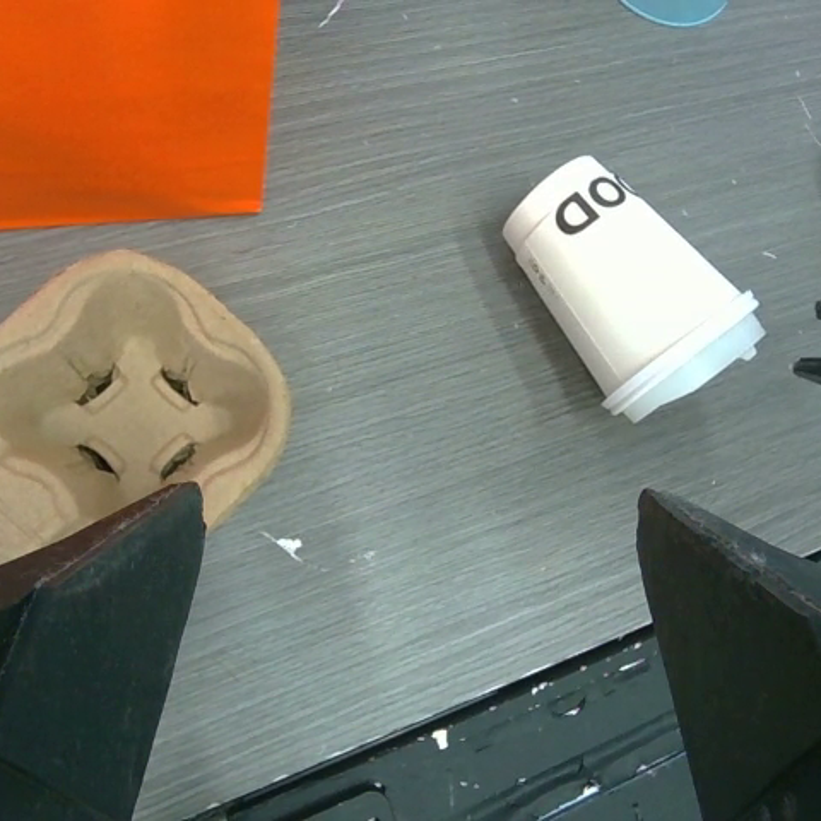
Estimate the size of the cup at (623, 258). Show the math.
Actual size ≈ 12.6 cm
Edge pixels: (566, 163), (700, 386)
Apparent size = √((700 − 566)² + (386 − 163)²) = 260 px
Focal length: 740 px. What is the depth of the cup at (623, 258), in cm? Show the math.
Depth = focal length × actual size ÷ apparent size = 740 × 12.6 ÷ 260 = 35.9 cm
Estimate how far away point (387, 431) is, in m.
0.38
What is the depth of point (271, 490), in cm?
35.7
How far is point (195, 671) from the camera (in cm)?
33.4
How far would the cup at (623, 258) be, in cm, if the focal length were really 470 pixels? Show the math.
Depth = focal length × actual size ÷ apparent size = 470 × 12.6 ÷ 260 = 22.8 cm
